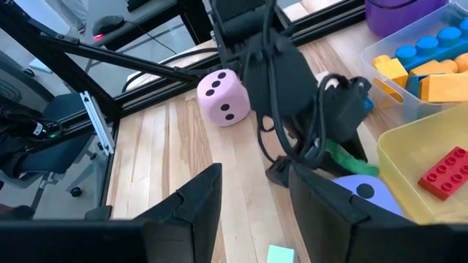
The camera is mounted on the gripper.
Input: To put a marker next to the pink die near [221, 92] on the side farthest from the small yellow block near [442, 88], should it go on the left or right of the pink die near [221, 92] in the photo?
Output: Left.
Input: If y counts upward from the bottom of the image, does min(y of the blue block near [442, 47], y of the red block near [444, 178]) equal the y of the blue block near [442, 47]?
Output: No.
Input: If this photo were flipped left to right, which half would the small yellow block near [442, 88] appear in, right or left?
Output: Left.
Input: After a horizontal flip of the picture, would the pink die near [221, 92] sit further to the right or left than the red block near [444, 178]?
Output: Right.
